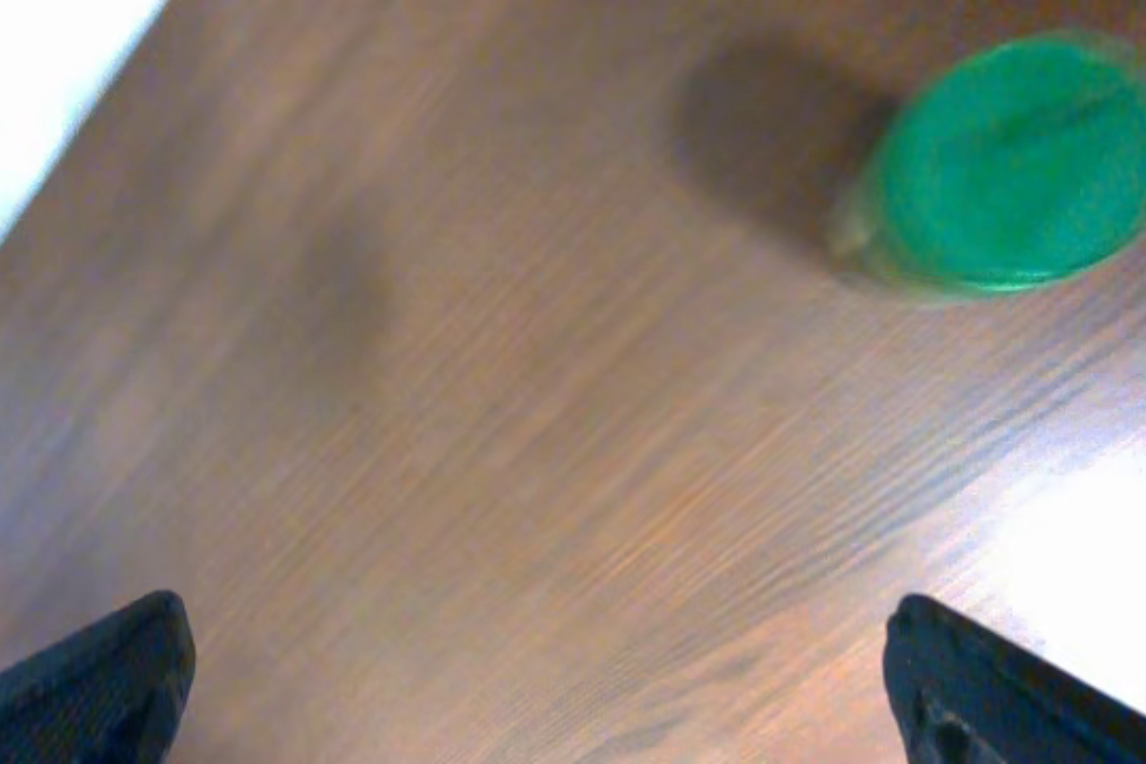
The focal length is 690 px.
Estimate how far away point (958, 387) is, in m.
0.264
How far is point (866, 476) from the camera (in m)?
0.274
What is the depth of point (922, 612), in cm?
8.6
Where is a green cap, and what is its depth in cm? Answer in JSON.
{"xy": [1015, 172], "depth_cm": 17.8}
